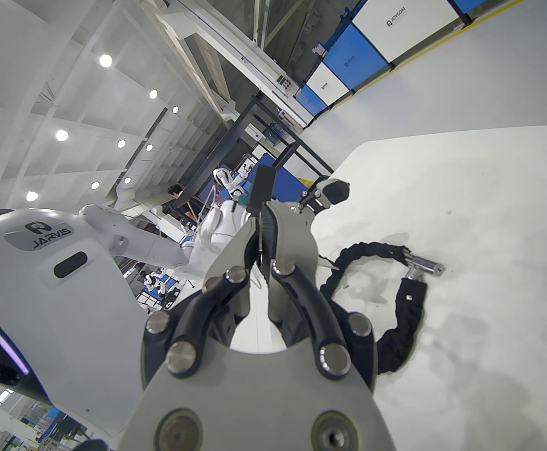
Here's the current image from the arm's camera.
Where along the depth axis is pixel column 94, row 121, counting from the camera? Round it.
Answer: 390 cm
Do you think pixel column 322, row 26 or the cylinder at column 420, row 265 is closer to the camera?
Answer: the cylinder at column 420, row 265
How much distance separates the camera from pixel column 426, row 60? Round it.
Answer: 276 cm
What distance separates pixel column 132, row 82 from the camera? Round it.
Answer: 405 cm
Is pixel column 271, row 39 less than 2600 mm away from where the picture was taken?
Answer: no
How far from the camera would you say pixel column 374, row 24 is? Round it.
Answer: 325 cm
